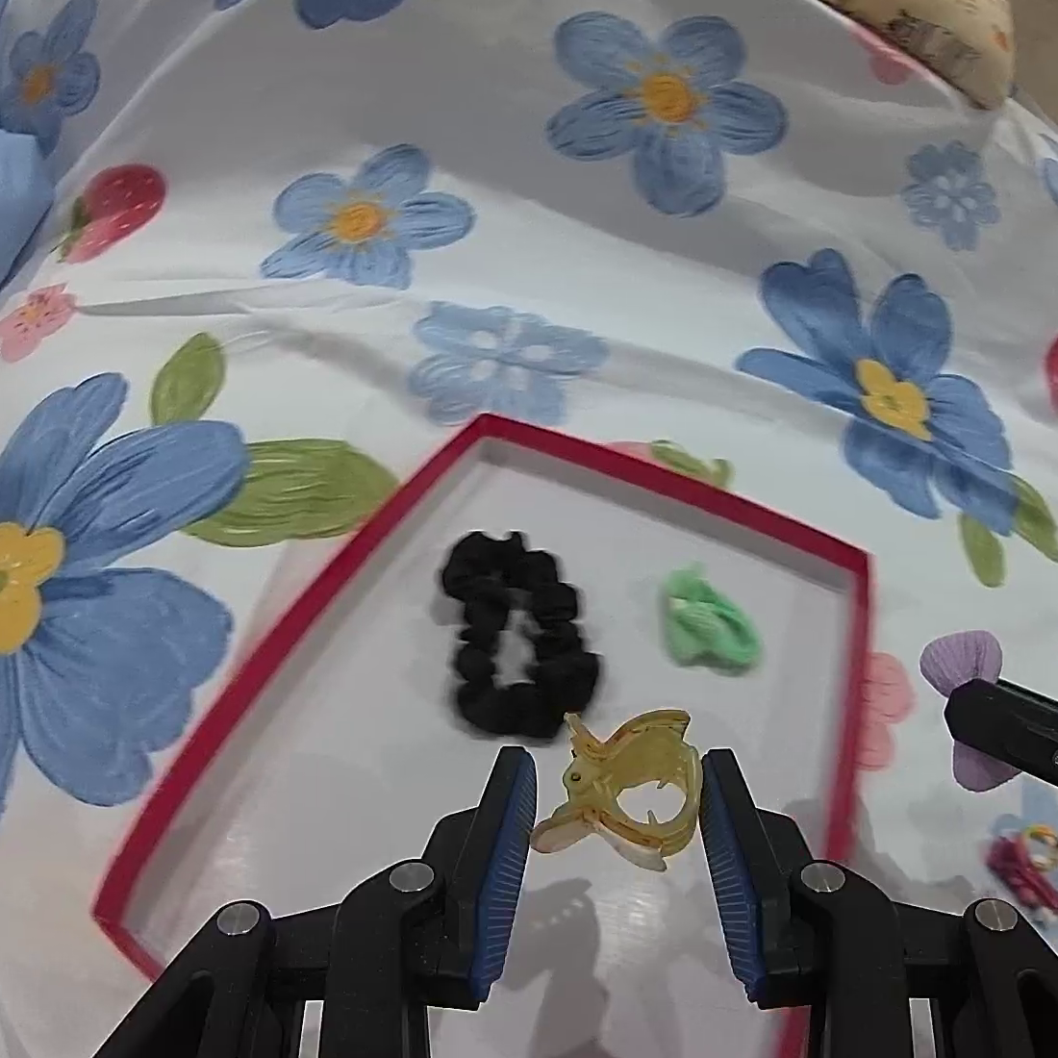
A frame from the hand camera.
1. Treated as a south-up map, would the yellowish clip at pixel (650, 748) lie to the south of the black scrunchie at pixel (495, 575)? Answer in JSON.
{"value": "no"}
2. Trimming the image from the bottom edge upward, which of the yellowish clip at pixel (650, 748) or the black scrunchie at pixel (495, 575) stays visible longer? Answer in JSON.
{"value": "the black scrunchie"}
